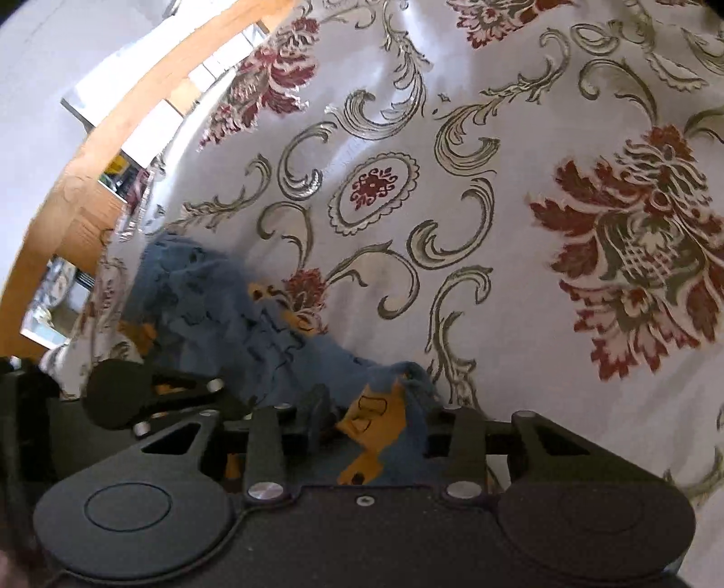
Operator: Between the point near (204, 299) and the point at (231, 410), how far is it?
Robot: It comes to 9.8 centimetres.
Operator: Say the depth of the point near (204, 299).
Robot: The camera is 22.5 centimetres from the point near (204, 299).
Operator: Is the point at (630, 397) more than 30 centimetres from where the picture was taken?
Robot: No.
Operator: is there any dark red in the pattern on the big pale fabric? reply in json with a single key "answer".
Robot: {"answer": "yes"}
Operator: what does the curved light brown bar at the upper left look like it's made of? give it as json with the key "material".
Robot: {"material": "wood"}
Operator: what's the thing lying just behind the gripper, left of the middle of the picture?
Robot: it's a crumpled piece of blue cloth with orange patches.
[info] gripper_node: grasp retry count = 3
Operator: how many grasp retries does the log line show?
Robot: the log line shows 3 grasp retries.
